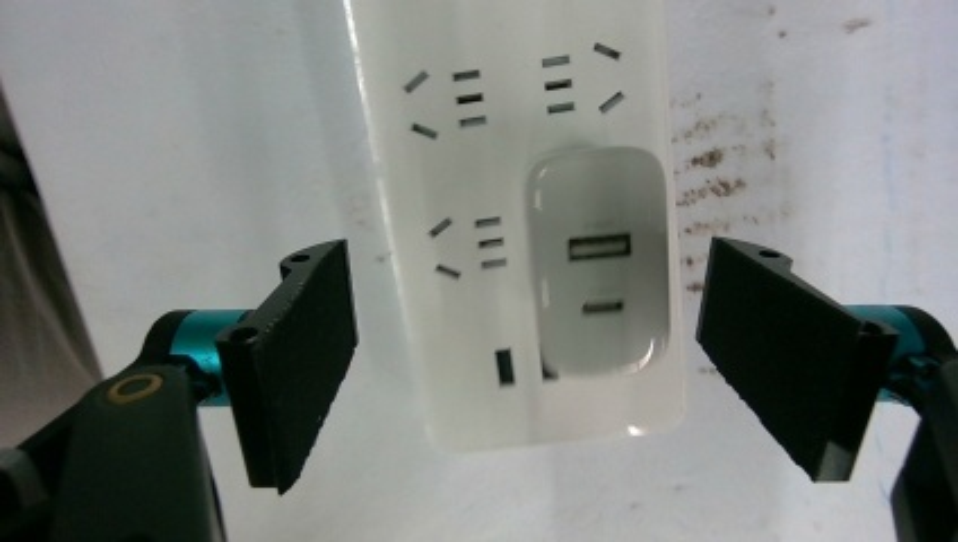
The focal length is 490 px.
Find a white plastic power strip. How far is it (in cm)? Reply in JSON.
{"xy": [516, 95], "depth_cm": 13.9}
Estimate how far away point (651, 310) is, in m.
0.15
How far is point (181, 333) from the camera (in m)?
0.08
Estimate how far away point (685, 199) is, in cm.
17.2
